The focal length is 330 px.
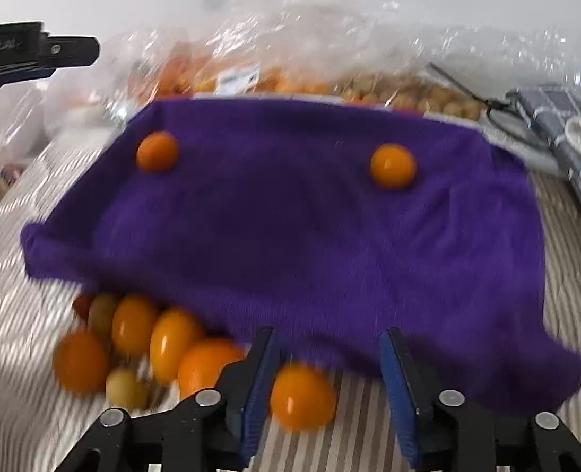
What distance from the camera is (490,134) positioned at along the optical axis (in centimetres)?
25.2

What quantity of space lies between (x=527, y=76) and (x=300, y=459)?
1.272 feet

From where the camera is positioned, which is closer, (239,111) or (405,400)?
(405,400)

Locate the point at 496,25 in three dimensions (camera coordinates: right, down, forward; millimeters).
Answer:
(219, -242, 254)

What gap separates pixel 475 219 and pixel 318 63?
0.244 metres

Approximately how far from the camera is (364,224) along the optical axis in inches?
8.53

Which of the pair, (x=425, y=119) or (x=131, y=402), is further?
(x=425, y=119)

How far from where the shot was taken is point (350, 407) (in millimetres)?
147

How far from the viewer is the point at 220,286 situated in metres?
0.198

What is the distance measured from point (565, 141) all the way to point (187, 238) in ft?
1.050

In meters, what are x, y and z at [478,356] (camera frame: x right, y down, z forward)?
(0.082, 0.053, 0.120)

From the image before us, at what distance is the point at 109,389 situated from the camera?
0.144 m

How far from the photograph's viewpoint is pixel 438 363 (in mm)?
125

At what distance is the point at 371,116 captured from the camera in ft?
0.871

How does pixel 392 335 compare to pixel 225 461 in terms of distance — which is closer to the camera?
pixel 225 461

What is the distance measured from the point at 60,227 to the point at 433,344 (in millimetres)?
271

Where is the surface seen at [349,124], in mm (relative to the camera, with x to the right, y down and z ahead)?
(51, -99, 274)

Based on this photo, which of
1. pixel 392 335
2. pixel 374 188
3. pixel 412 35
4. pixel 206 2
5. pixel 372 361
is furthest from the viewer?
pixel 206 2

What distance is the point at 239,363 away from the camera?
0.297 feet

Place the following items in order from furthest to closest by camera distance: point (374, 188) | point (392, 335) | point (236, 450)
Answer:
point (374, 188)
point (392, 335)
point (236, 450)

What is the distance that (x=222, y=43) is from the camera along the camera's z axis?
339 mm

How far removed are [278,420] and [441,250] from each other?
0.142m

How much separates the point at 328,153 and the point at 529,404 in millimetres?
240
